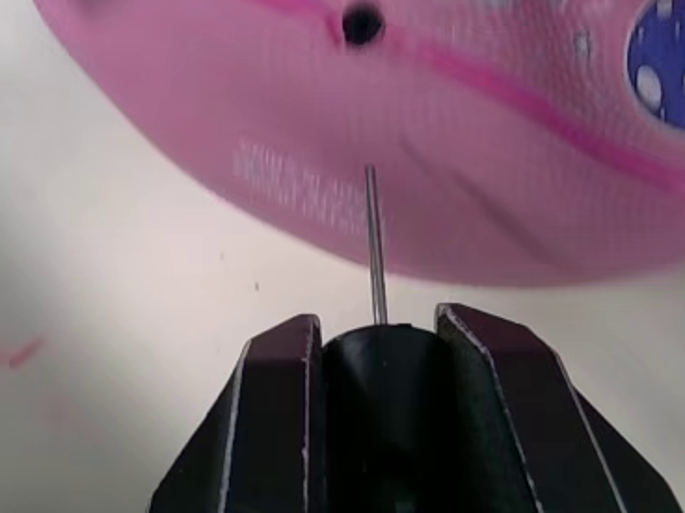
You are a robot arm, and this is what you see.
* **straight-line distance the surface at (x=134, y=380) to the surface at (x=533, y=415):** 17.9cm.
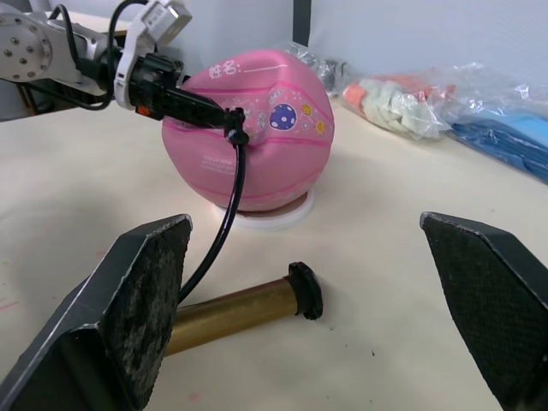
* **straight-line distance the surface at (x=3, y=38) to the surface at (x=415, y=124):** 51.1cm.
